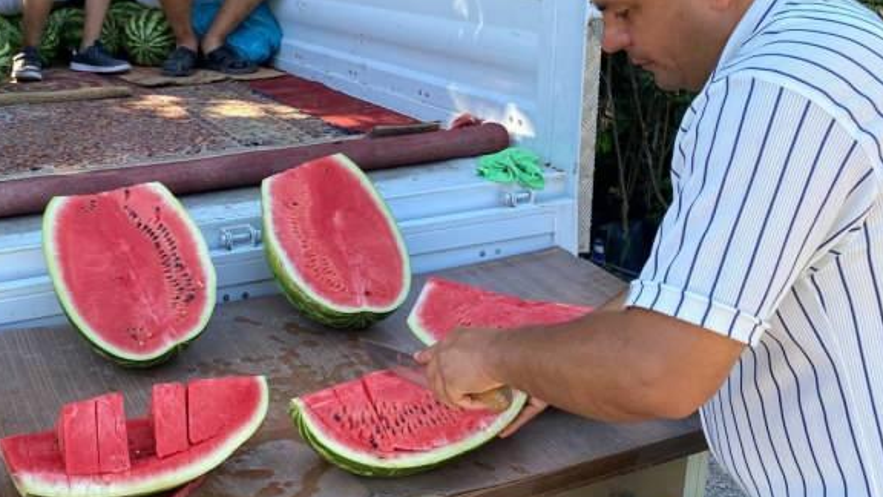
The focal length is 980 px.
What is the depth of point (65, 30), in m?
4.977
